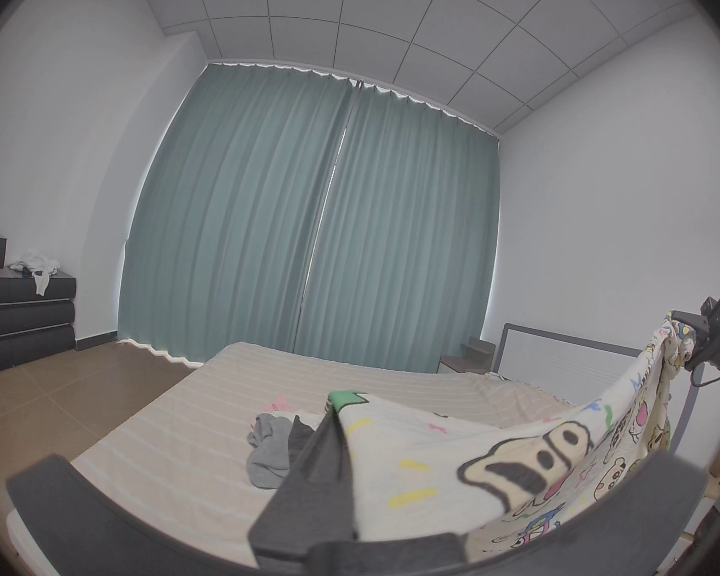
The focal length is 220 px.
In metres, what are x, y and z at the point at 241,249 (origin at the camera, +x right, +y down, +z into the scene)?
(-0.903, -0.294, 1.518)

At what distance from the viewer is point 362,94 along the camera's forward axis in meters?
1.635

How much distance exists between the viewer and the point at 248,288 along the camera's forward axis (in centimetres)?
153.8

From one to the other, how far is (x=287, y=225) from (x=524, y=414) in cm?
189.7

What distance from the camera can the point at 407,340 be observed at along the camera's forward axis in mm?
1786

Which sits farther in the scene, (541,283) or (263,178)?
(263,178)

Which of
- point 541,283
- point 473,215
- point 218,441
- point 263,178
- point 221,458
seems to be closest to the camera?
point 221,458

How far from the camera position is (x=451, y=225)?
71.76 inches

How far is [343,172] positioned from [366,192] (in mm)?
255

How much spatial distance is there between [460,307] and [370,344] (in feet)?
2.913

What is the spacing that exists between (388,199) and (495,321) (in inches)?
56.03

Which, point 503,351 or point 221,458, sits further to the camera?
point 503,351

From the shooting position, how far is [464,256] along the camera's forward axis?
6.097 feet

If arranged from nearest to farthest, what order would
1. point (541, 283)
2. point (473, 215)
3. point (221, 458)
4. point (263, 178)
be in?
point (221, 458) < point (541, 283) < point (263, 178) < point (473, 215)

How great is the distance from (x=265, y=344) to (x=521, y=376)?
193.8cm

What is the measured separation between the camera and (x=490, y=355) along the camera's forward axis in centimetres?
165.4

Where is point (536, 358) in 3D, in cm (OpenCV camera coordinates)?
(123.6, 49.5, 123.1)

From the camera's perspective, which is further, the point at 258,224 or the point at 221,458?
the point at 258,224

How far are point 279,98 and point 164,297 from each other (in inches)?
78.85

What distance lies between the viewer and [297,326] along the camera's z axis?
1.596 metres

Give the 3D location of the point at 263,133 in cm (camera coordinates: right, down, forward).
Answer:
(-80.8, -130.4, 149.1)

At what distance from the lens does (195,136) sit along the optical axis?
1.363 meters

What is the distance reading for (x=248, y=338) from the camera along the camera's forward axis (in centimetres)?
154.2
